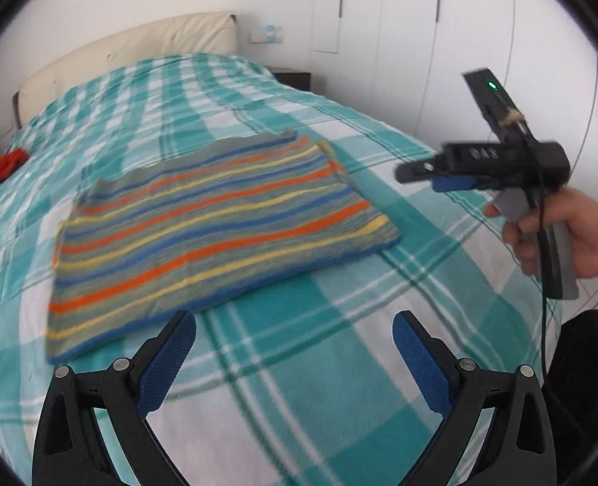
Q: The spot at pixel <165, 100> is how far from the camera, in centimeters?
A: Close to 71.7 cm.
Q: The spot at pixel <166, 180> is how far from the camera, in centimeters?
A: Close to 28.0 cm.
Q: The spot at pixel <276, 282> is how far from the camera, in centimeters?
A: Close to 20.0 cm.
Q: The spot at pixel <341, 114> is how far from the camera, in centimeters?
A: Close to 48.1 cm.
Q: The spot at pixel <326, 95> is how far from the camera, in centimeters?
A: Close to 160.1 cm.
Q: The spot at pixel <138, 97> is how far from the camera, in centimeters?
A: Close to 79.0 cm.
